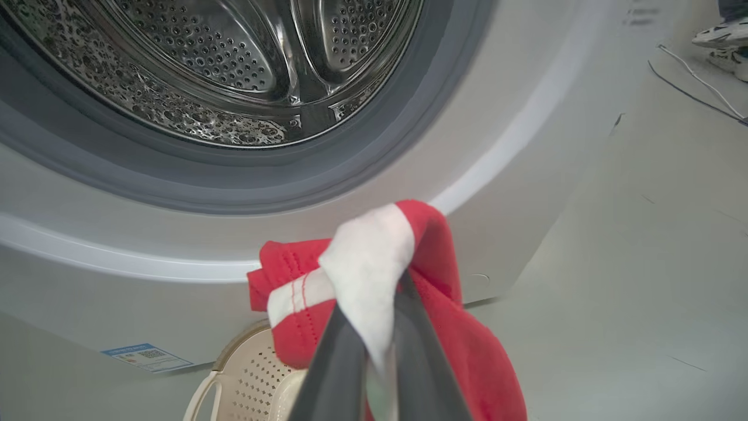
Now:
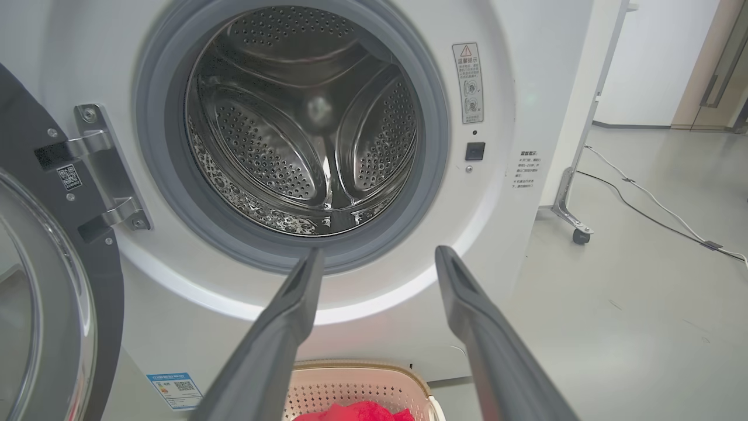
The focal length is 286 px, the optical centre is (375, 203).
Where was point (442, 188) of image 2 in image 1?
[492, 33]
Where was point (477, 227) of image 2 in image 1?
[545, 106]
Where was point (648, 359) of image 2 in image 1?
[686, 254]
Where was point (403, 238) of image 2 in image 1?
[417, 138]
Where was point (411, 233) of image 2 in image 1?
[430, 128]
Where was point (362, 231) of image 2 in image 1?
[344, 132]
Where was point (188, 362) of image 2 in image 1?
[144, 332]
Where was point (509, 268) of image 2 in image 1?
[577, 169]
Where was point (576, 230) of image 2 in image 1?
hidden
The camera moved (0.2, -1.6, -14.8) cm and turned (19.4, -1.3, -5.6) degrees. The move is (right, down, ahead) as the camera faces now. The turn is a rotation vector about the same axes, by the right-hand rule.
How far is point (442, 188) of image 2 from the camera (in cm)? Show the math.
Match in image 1: (492, 33)
Lens distortion: small
Corrected for the turn = (492, 33) rotated by (-19.4, 1.3, 5.6) degrees = (495, 155)
Parallax in x = 495 - 442 = 53 px
Pixels from centre = 495 - 375 = 120 px
Depth = (focal length · move right - pixels from centre · move ahead) / parallax = (286 · 0.2 - 120 · (-14.8)) / 53 = (57.2 - (-1776)) / 53 = 1833.2 / 53 = 34.6 cm
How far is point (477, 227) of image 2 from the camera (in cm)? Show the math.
Match in image 1: (545, 106)
Lens distortion: small
Corrected for the turn = (545, 106) rotated by (-19.4, 1.3, 5.6) degrees = (550, 222)
Parallax in x = 550 - 477 = 73 px
Pixels from centre = 550 - 375 = 175 px
Depth = (focal length · move right - pixels from centre · move ahead) / parallax = (286 · 0.2 - 175 · (-14.8)) / 73 = (57.2 - (-2590)) / 73 = 2647.2 / 73 = 36.3 cm
